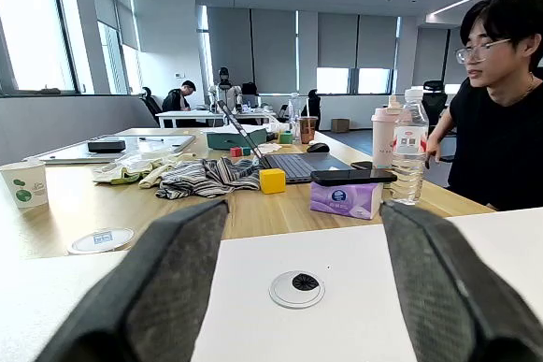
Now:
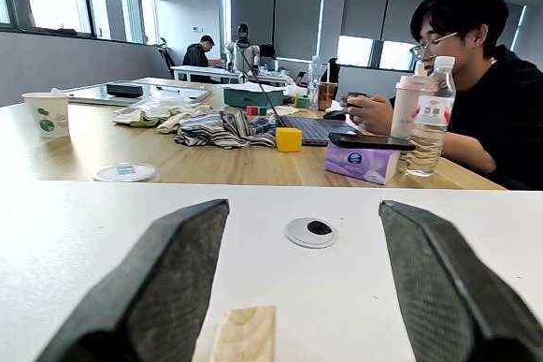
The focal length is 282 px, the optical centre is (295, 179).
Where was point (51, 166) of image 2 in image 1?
[28, 239]
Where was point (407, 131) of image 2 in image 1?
[387, 161]
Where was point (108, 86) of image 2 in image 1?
[90, 144]
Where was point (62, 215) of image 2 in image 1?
[32, 302]
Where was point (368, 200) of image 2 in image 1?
[356, 241]
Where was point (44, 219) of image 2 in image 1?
[14, 308]
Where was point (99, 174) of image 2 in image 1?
[74, 246]
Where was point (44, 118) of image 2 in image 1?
[20, 188]
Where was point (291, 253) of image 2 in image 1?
[276, 318]
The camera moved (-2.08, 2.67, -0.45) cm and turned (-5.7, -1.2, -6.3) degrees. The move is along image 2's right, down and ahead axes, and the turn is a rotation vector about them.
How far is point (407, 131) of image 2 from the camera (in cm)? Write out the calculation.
Match in image 1: (387, 161)
Lens distortion: small
Without the rotation = (387, 161) rotated by (5.7, 1.2, 6.3) degrees = (398, 143)
Parallax in y = 143 - 131 = 12 px
Pixels from centre = 143 - 179 = -36 px
Depth = (focal length * move down - pixels from centre * move ahead) / parallax = (282 * 2.67 - (-36) * (-0.45)) / 12 = (752.94 - 16.2) / 12 = 736.74 / 12 = 61.4 cm
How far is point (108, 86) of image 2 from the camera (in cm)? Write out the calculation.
Match in image 1: (90, 144)
Lens distortion: small
Without the rotation = (90, 144) rotated by (5.7, 1.2, 6.3) degrees = (101, 94)
Parallax in y = 94 - 86 = 8 px, too small to triangulate
Depth ≈ 103.9 cm
